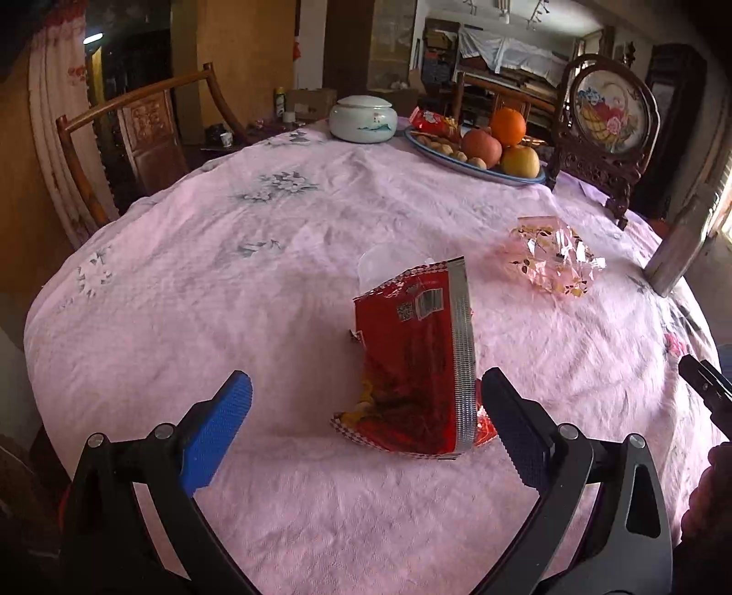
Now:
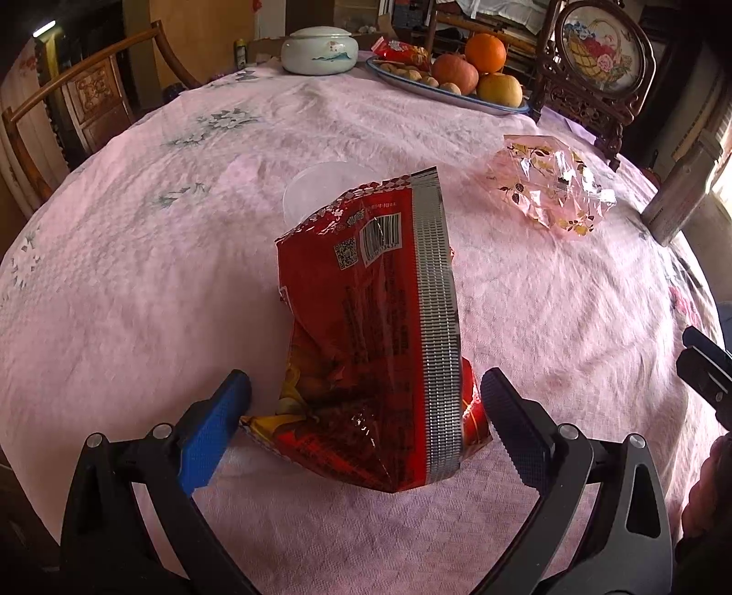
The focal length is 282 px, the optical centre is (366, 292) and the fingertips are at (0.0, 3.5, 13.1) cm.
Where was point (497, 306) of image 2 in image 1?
[504, 352]
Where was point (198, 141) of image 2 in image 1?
[266, 200]
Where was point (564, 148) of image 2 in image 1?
[564, 227]
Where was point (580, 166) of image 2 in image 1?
[576, 241]
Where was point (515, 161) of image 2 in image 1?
[523, 242]
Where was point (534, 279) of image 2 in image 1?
[535, 333]
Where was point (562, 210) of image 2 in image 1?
[559, 278]
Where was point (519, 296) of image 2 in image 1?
[522, 346]
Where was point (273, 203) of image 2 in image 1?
[339, 266]
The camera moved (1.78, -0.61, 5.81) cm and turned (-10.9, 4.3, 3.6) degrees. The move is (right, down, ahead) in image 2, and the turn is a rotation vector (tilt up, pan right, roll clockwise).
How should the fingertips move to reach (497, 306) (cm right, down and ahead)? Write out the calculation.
In image 1: (504, 352)
Lens distortion: too large to triangulate
Depth ~ 14.6 cm
Right of the camera ~ 7.3 cm
Down from the camera ~ 0.8 cm
From the fingertips = (right, down, depth) - fingertips = (7.3, 0.8, 14.6) - (0.0, 3.5, 13.1) = (7.3, -2.7, 1.5) cm
Between the fingers? no
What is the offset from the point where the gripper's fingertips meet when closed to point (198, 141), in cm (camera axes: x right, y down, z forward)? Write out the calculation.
In image 1: (266, 200)
Lens distortion: too large to triangulate
Depth ~ 21.5 cm
Right of the camera ~ -16.8 cm
Down from the camera ~ -15.1 cm
From the fingertips = (right, down, depth) - fingertips = (-16.8, -15.1, 21.5) - (0.0, 3.5, 13.1) = (-16.8, -18.6, 8.4) cm
Between the fingers? no
